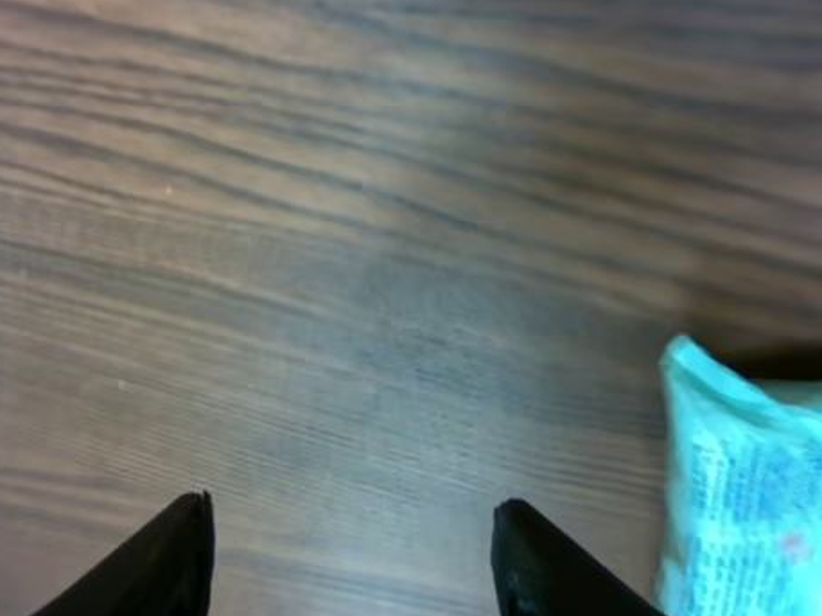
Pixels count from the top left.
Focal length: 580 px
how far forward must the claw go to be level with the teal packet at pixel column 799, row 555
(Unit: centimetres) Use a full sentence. Measured along the approach axis, the fingertips are short of the teal packet at pixel column 799, row 555 by 3.1 centimetres.
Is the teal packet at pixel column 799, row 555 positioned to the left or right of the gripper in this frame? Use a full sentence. In the photo, the teal packet at pixel column 799, row 555 is found to the right of the gripper.
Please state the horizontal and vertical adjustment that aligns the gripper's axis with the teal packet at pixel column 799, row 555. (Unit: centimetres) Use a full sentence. The in-plane displacement from the gripper axis to the teal packet at pixel column 799, row 555 amounts to 10.6 centimetres right and 4.0 centimetres down.
